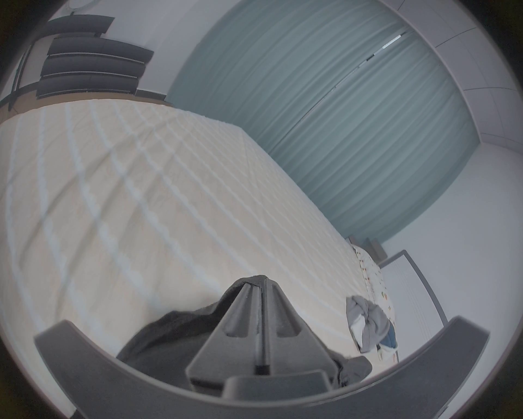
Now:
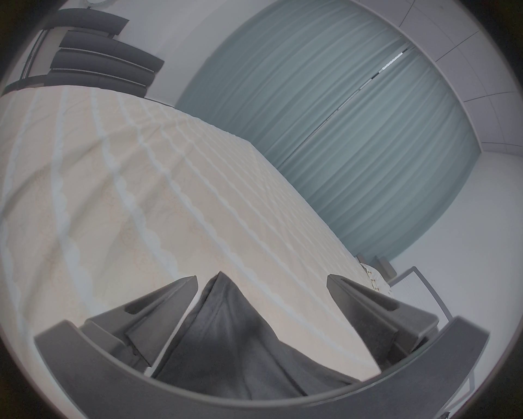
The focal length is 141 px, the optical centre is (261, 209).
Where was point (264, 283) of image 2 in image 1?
[232, 248]
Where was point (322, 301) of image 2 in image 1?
[288, 269]
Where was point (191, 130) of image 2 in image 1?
[180, 126]
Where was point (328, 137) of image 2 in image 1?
[321, 119]
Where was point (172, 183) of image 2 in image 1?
[164, 178]
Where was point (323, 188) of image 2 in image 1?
[315, 169]
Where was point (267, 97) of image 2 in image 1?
[259, 80]
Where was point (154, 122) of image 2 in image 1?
[148, 125]
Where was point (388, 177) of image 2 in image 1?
[382, 160]
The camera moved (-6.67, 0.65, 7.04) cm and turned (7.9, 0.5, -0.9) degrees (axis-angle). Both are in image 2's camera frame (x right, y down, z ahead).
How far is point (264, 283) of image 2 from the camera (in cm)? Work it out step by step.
Same point in image 1: (232, 248)
Lens distortion: too large to triangulate
Estimated depth ~ 18.9 cm
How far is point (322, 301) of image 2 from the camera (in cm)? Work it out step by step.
Same point in image 1: (288, 269)
Lens distortion: too large to triangulate
Estimated depth ~ 25.8 cm
